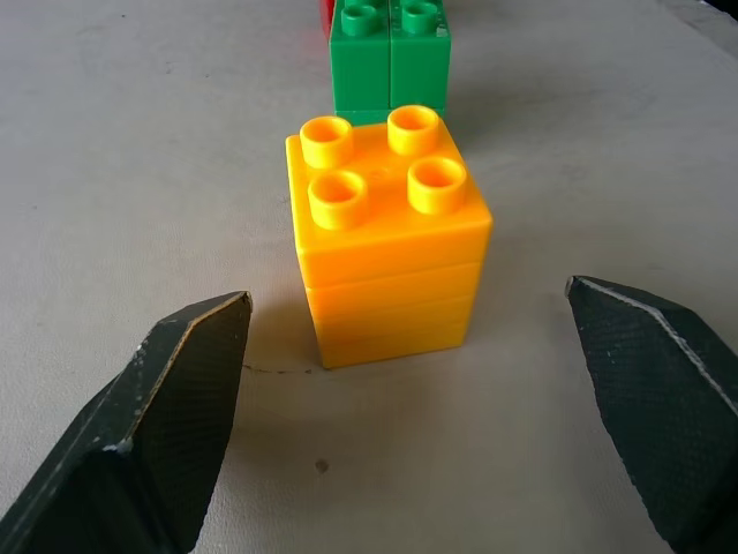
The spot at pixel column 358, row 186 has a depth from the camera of 0.077 meters.
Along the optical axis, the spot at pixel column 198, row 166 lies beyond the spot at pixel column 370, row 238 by 0.068 meters.
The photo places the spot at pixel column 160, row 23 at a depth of 0.212 meters.
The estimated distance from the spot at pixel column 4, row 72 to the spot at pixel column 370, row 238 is 0.204 meters.
